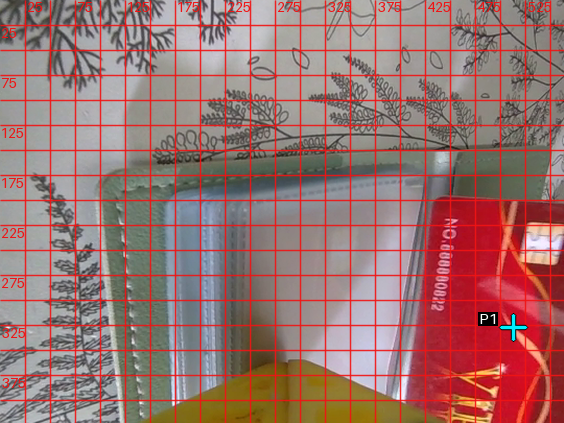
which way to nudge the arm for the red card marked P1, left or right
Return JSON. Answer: {"estimate": "right"}
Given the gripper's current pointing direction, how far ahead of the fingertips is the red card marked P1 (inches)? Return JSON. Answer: {"estimate_in": 0.7}
